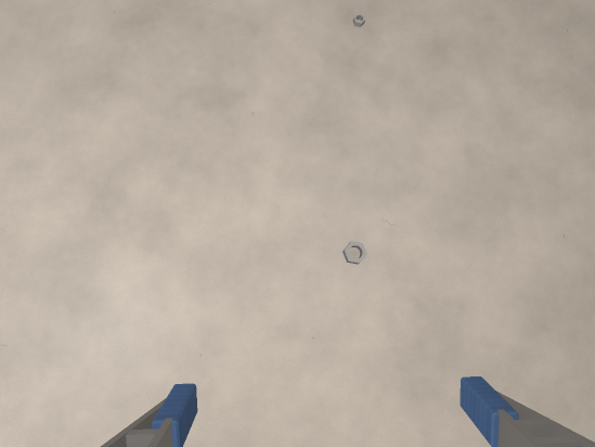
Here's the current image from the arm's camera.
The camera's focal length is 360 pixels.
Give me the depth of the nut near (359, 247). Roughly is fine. Roughly 29cm
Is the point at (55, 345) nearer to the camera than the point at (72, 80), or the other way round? The point at (55, 345)
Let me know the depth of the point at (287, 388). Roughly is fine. Roughly 27cm
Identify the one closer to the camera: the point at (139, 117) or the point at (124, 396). The point at (124, 396)
